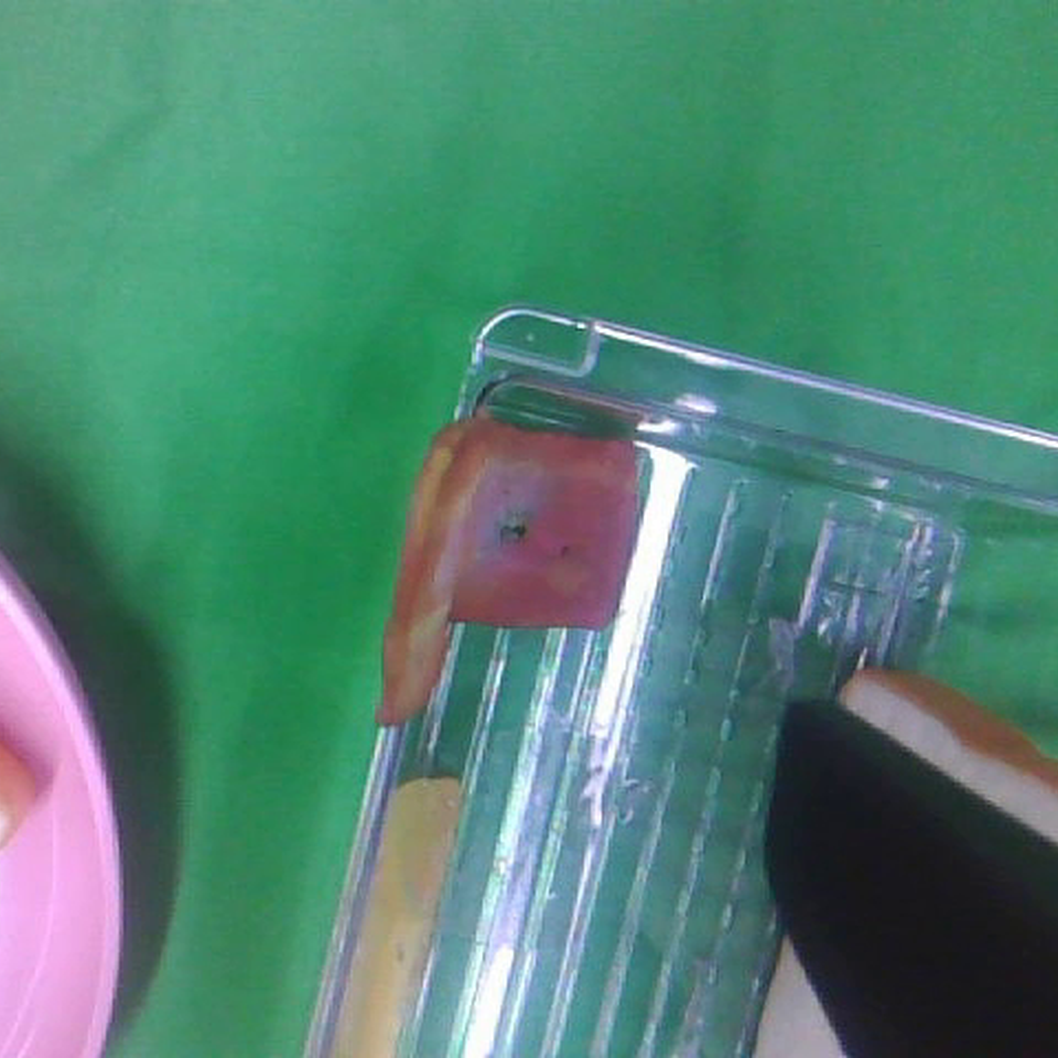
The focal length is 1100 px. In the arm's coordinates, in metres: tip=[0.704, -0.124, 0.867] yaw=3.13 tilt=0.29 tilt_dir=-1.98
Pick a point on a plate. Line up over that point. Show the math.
Plate: at (23, 986)
Where the gripper would land: (314, 590)
Error right in the image ≈ -0.058 m
Error up in the image ≈ -0.077 m
Image right, in the arm's axes = (cos(yaw), sin(yaw)) = (cos(3.13), sin(3.13)) = (-1.000, 0.012)
Image up, in the arm's axes = (-sin(yaw), cos(yaw)) = (-0.012, -1.000)
Move = error right × image right + error up × image up = -0.058 × (-1.000, 0.012) + (-0.077) × (-0.012, -1.000) = (0.059, 0.076) m
New position = tip + move = (0.704, -0.124) + (0.059, 0.076) = (0.763, -0.048) m
Distance to move = √(0.059² + 0.076²) = 0.096 m
Lined up already (within 0.02 m)? 0.096 ≥ 0.02, so no
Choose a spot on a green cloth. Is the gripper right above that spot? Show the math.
Green cloth: at (150, 270)
Where the gripper would land: (314, 590)
Error right in the image ≈ -0.033 m
Error up in the image ≈ 0.065 m
Image right, in the arm's axes = (cos(yaw), sin(yaw)) = (cos(3.13), sin(3.13)) = (-1.000, 0.012)
Image up, in the arm's axes = (-sin(yaw), cos(yaw)) = (-0.012, -1.000)
Move = error right × image right + error up × image up = -0.033 × (-1.000, 0.012) + 0.065 × (-0.012, -1.000) = (0.032, -0.065) m
New position = tip + move = (0.704, -0.124) + (0.032, -0.065) = (0.736, -0.189) m
Distance to move = √(0.032² + (-0.065)²) = 0.072 m
Lined up (within 0.02 m)? 0.072 ≥ 0.02, so no
